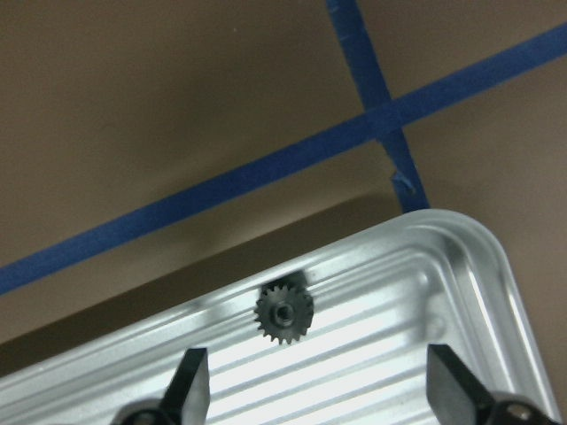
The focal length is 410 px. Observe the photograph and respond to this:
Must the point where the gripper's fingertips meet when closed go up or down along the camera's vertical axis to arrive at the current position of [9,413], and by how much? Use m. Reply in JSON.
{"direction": "down", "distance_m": 0.026}

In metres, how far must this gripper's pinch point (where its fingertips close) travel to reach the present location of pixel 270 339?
0.019

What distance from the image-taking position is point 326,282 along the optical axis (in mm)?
159

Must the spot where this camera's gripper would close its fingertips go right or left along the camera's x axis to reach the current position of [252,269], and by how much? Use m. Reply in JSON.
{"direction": "left", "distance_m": 0.024}

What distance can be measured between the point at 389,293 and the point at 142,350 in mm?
101

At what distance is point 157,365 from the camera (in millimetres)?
166

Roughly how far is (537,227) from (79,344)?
185mm

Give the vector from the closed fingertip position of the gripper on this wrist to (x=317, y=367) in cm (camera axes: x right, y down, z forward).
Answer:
(0.1, 0.5, 0.6)

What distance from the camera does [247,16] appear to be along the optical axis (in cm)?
14.2

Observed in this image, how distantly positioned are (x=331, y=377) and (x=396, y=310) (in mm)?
38

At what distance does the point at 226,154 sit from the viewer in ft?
0.497

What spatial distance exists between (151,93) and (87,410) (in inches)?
5.19

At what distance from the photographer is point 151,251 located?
159 mm

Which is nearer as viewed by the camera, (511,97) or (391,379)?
(511,97)

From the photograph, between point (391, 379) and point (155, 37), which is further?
point (391, 379)

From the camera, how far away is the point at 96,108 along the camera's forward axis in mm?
149

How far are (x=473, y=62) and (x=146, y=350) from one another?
0.164m

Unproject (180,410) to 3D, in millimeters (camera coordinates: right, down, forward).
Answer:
(-29, 54, 112)

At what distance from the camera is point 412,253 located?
0.155 meters

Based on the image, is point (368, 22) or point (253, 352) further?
point (253, 352)

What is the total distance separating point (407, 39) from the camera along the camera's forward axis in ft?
0.469

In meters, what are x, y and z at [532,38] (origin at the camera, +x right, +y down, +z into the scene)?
(0.086, -0.061, 0.142)

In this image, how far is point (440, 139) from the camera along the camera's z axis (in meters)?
0.149

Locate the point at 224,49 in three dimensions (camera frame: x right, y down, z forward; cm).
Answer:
(-2.1, -5.7, 14.5)

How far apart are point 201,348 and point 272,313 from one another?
0.034m
